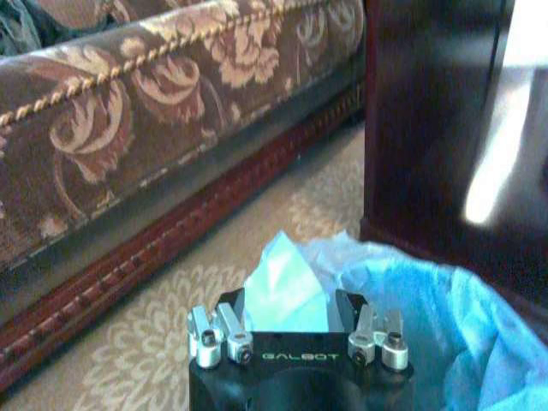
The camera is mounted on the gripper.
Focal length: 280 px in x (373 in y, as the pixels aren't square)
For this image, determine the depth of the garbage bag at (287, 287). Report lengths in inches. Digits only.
9.2
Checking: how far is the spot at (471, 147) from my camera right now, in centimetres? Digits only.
48.8
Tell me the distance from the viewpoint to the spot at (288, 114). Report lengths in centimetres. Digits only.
93.8
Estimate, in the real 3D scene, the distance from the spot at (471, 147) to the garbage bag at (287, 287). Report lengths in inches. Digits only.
17.2
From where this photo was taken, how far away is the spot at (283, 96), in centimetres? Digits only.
76.4
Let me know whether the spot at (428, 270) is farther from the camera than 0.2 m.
Yes.
